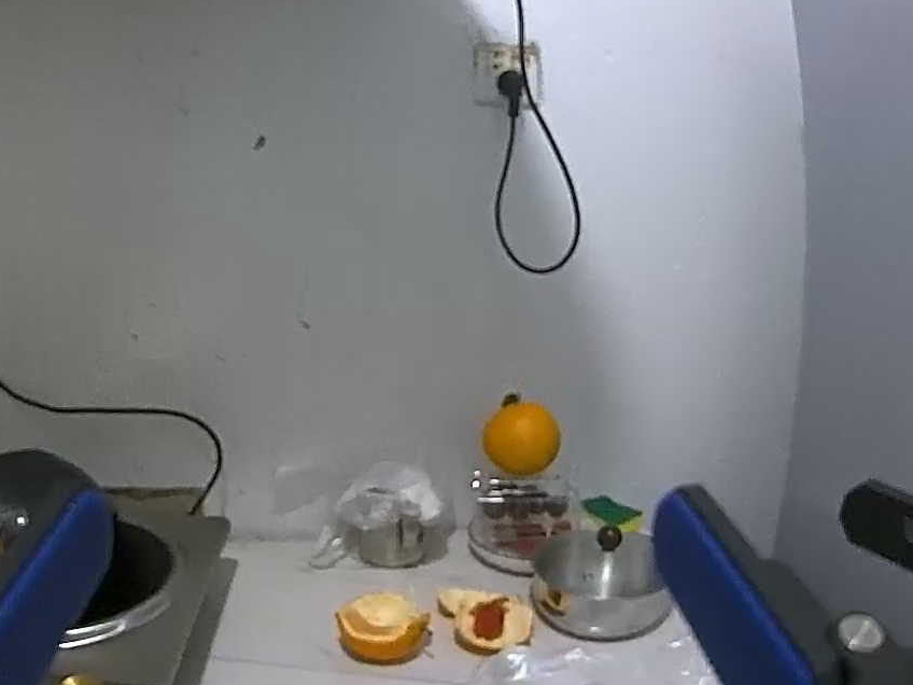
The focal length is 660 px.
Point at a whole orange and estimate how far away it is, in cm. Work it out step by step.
Position in the image: (520, 438)
Edges: (485, 424), (558, 451)
Size in pixels = √((558 - 485)² + (451 - 424)²) = 78 px
Actual size ≈ 9.4 cm
Distance from the camera = focal length × actual size / size in pixels = 660 × 9.4 / 78 = 79.5 cm
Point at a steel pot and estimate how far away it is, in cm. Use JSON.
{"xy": [598, 585], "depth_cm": 60.9}
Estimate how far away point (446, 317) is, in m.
0.879
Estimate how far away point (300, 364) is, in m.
0.859
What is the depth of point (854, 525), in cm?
13.8
